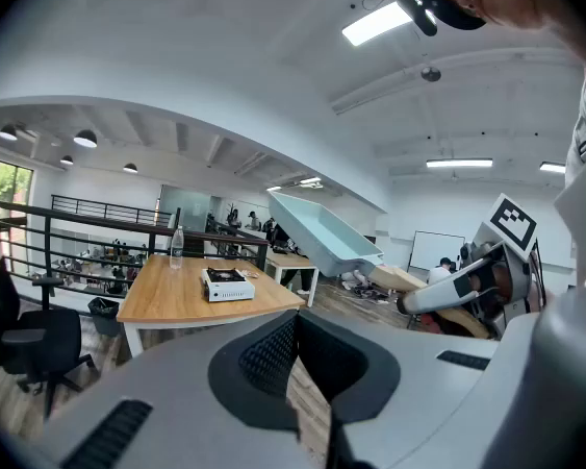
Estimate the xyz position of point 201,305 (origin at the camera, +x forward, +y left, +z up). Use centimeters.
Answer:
(68.2, 45.6, -35.6)

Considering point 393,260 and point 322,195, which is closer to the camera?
point 393,260

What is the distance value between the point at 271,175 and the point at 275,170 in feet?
2.05

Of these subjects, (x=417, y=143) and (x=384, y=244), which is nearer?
(x=417, y=143)

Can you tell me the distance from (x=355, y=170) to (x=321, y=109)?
1290 millimetres

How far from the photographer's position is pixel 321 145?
2.27 meters

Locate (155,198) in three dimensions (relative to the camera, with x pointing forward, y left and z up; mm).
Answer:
(4705, 5128, 1335)

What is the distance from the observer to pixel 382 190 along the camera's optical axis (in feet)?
11.86

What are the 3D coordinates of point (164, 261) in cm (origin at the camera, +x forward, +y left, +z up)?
(109.8, 107.1, -22.4)

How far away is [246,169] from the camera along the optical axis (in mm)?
5792

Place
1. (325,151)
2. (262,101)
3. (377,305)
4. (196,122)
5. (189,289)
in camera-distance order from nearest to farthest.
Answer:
(189,289) < (196,122) < (262,101) < (325,151) < (377,305)

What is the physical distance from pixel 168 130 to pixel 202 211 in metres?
3.54

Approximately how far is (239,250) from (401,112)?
13.348 feet

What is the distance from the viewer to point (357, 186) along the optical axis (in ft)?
9.55

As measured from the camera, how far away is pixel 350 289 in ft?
11.89

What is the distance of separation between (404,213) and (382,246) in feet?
3.60

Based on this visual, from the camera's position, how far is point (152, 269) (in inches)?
34.48

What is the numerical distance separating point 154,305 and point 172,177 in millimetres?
6345

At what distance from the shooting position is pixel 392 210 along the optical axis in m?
3.92

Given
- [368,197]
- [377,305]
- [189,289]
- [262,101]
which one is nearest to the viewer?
[189,289]

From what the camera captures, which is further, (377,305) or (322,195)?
(322,195)

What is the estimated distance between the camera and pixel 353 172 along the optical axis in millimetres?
2801

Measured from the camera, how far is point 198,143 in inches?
175.67
